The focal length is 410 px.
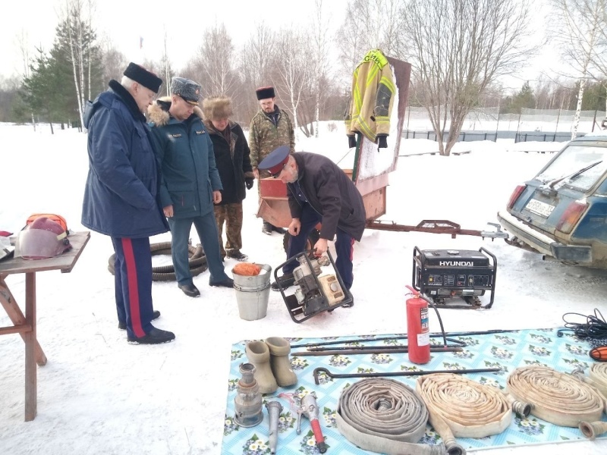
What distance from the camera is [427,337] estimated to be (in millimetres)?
2838

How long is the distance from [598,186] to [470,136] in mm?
29006

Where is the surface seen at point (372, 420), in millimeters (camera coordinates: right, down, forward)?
(371, 1044, 2201)

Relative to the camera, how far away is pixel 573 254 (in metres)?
3.65

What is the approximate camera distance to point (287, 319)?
3.63 metres

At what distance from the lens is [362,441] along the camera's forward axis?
2.11 m

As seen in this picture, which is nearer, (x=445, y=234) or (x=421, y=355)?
(x=421, y=355)

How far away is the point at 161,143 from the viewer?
11.7 ft

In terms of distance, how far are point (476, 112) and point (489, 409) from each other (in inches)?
829

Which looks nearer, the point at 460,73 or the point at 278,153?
the point at 278,153

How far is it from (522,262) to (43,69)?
33.7 metres

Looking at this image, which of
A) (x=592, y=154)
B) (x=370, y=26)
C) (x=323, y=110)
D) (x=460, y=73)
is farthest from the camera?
(x=323, y=110)

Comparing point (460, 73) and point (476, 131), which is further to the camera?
point (476, 131)

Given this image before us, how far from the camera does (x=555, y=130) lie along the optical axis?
96.6ft

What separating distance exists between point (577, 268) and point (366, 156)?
108 inches

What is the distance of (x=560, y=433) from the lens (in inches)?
87.1

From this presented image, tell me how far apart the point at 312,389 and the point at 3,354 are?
2.32m

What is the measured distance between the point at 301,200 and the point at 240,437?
215cm

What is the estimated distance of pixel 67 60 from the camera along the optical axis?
91.3 feet

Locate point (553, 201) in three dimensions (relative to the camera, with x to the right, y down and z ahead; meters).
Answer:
(2.52, -0.26, 4.11)

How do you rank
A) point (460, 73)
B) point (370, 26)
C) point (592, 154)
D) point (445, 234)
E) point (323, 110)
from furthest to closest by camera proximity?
point (323, 110) → point (370, 26) → point (460, 73) → point (445, 234) → point (592, 154)

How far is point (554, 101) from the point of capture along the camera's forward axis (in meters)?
46.9

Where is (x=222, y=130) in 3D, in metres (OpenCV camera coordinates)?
(-0.91, -1.10, 4.61)
